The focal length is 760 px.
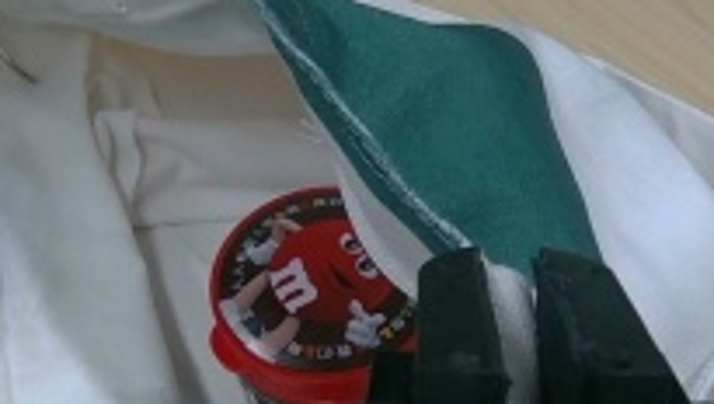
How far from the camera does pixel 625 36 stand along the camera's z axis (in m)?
0.382

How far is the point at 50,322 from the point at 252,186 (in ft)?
0.291

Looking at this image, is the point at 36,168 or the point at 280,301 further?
the point at 36,168

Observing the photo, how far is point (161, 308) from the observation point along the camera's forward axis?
11.39 inches

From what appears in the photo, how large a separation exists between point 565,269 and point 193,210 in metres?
0.233

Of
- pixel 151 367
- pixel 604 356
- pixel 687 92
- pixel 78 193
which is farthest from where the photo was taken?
pixel 687 92

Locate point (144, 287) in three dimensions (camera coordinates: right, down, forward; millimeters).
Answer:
(-75, 31, 281)

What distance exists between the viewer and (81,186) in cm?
29.6

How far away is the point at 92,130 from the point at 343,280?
0.146 metres

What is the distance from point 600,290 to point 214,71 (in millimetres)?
248

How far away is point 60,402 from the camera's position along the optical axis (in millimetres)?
241

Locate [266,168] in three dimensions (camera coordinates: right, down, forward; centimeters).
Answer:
(-3.4, -1.2, 30.4)

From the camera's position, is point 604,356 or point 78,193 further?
point 78,193

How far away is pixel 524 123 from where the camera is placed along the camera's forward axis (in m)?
0.169

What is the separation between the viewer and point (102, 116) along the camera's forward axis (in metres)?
0.306

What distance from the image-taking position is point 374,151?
0.146 meters

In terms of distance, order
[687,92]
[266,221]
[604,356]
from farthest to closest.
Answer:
[687,92] → [266,221] → [604,356]

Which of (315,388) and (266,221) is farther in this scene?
(266,221)

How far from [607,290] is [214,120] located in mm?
235

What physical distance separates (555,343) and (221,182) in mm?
236

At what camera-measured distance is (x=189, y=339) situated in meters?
0.280

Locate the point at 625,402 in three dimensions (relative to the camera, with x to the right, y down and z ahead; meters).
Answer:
(0.027, 0.020, 0.072)

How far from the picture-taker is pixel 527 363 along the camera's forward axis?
0.097 metres
